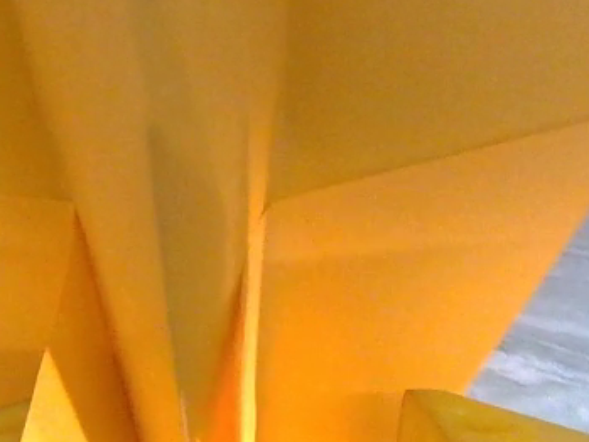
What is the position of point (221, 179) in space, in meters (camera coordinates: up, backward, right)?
(0.006, -0.099, -0.011)

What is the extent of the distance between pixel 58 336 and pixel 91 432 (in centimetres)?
1.4

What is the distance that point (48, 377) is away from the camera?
0.085m

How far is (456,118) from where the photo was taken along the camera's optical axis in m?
0.102

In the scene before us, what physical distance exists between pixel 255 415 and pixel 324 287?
0.022m

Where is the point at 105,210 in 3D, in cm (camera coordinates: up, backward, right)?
(0.2, -9.7, -2.8)

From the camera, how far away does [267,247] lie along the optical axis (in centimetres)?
10.1

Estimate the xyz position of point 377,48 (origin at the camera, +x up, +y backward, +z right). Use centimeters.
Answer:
(2.6, -9.9, 1.2)

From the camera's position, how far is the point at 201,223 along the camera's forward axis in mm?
99

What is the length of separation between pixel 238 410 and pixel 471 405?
35mm

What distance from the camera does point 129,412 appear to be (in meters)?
0.103

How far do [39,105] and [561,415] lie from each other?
10.2cm

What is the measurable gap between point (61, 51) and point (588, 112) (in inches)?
3.17

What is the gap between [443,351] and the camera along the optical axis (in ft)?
0.350

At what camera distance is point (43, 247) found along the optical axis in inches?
3.85

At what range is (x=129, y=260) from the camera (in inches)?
3.89

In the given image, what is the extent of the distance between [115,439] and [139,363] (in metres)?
0.011

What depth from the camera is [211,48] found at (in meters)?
0.096
